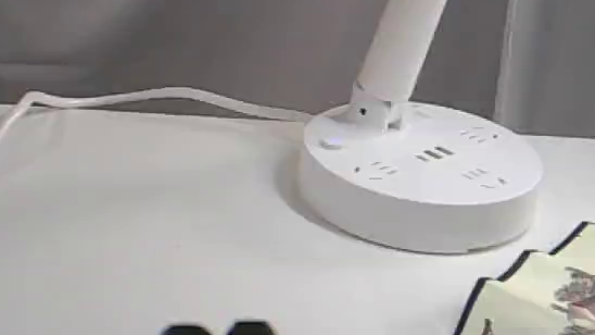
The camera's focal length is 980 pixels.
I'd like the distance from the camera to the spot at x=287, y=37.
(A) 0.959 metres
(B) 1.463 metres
B
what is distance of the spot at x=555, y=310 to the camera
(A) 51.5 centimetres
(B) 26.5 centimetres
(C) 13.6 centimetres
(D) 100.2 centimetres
A
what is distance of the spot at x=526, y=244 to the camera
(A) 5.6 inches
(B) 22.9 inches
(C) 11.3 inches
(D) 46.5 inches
B
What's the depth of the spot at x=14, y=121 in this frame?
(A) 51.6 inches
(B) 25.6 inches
B
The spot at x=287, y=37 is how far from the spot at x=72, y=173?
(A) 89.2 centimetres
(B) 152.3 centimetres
A
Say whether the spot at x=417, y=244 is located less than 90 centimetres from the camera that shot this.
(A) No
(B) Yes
B
